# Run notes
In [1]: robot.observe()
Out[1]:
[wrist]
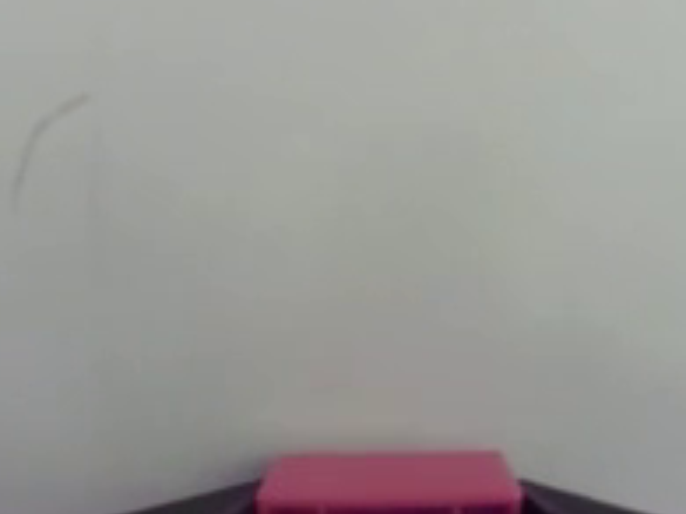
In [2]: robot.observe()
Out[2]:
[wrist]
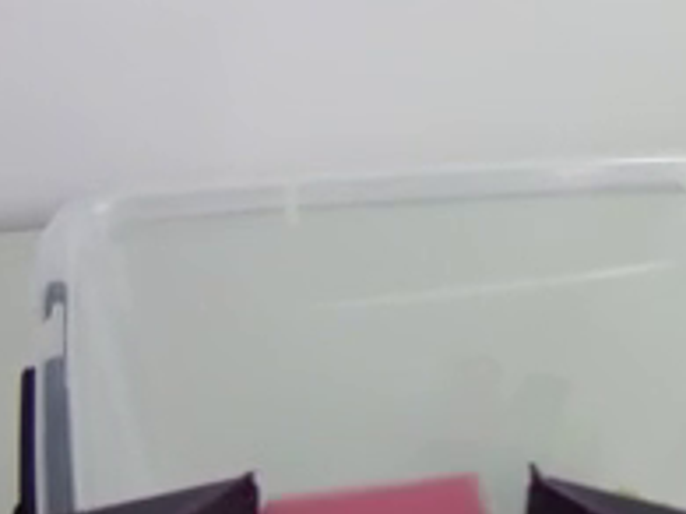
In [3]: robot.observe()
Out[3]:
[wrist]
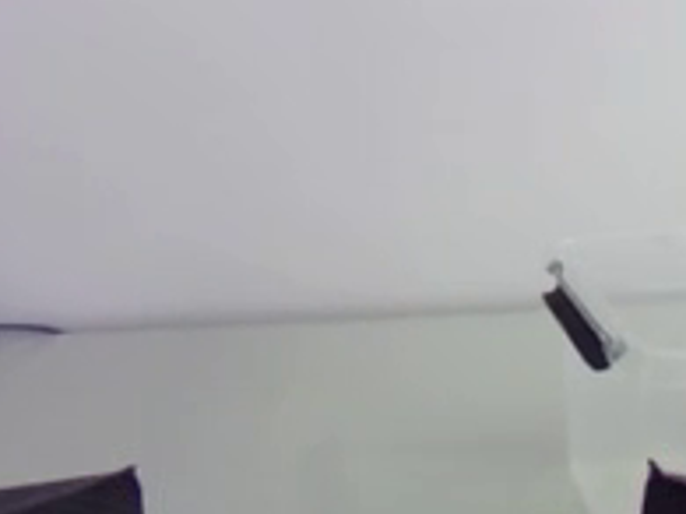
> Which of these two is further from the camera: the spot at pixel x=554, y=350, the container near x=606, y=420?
the spot at pixel x=554, y=350
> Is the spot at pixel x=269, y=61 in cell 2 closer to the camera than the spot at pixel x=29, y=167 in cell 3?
yes
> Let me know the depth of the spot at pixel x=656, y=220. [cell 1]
109 millimeters
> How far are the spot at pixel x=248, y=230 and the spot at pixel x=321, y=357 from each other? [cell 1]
21 millimeters
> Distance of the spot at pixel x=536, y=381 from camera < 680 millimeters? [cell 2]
yes
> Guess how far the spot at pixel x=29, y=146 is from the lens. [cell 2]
478 millimeters
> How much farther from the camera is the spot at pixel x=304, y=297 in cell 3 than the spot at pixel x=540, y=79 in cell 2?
315 millimeters
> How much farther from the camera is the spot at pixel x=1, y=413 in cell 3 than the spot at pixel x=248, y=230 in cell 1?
580 millimeters
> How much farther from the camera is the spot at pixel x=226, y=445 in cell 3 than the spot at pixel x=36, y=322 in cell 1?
518 millimeters
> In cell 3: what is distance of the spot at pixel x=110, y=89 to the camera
767 millimeters
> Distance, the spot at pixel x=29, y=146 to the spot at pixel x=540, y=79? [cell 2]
343 millimeters
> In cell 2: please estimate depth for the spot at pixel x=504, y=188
242 millimeters
